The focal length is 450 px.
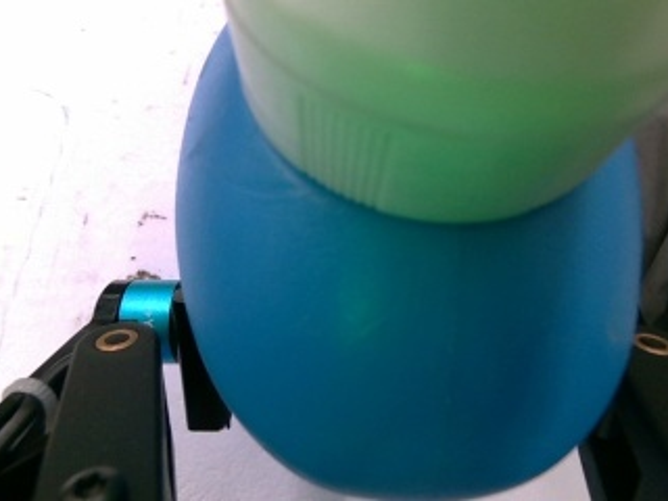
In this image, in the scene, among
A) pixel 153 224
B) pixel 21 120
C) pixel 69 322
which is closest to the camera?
pixel 69 322

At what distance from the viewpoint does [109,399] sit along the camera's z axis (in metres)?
0.062

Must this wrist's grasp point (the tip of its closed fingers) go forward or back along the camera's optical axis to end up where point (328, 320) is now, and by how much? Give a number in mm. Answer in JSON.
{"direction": "back", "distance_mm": 52}

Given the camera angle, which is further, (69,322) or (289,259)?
(69,322)

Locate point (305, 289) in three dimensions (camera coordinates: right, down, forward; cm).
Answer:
(-0.4, 0.5, 6.1)

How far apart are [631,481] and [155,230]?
21.9 cm

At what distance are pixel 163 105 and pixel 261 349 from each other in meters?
0.246

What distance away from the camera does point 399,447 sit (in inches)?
2.39

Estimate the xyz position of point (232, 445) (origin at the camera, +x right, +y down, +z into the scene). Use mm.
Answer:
(-44, 84, 193)

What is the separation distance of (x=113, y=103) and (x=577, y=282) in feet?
0.914

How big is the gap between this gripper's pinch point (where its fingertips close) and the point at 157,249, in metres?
0.151

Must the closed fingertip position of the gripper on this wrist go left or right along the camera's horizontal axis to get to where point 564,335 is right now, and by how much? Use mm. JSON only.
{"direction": "right", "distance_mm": 26}

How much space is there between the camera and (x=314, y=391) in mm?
61

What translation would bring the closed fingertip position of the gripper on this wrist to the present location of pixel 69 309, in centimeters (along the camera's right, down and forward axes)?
(-13.4, 2.3, 10.0)

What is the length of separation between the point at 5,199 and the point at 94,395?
9.09 inches

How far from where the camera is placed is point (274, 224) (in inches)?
2.46

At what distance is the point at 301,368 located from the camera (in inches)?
2.42

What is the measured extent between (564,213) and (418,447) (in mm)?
37

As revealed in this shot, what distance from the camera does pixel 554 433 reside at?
0.207ft

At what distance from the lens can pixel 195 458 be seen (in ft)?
0.623

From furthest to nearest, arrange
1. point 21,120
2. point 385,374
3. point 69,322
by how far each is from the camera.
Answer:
point 21,120 → point 69,322 → point 385,374

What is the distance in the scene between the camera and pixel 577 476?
0.196m

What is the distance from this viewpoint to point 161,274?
0.223 meters

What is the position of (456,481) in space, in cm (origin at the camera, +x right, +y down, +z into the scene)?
(1.6, 3.1, 6.1)

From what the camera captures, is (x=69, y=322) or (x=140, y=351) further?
(x=69, y=322)
